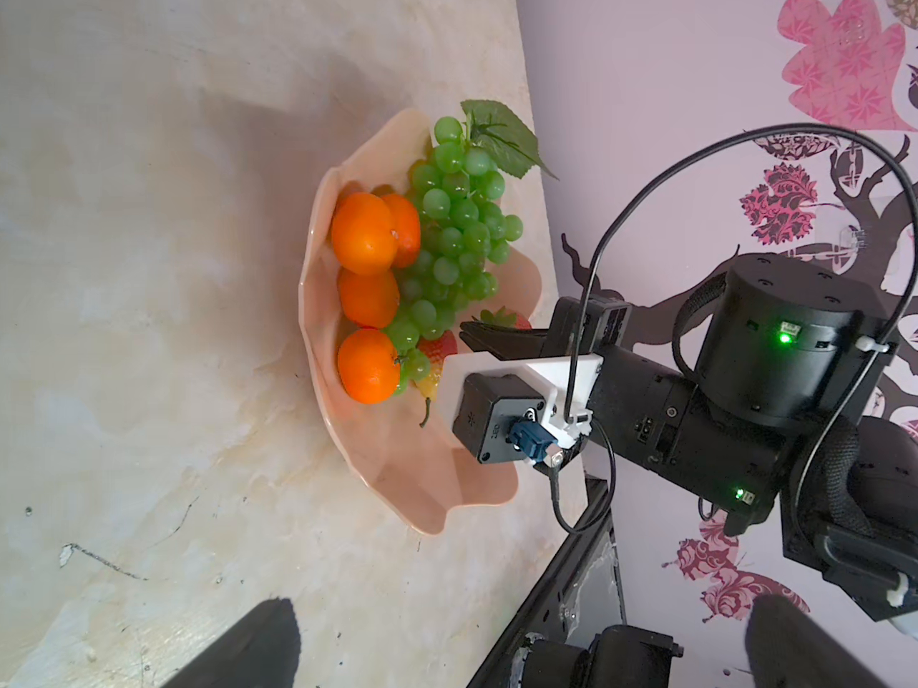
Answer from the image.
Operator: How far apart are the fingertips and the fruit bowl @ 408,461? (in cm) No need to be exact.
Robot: 24 cm
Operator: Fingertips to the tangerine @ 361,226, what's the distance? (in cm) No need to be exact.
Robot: 22 cm
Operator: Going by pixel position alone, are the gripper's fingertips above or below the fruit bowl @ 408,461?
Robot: below
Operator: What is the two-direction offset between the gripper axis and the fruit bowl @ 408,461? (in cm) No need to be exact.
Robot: left: 7 cm, then down: 12 cm
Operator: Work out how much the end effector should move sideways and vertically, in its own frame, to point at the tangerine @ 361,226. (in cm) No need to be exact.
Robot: left: 8 cm, then up: 3 cm
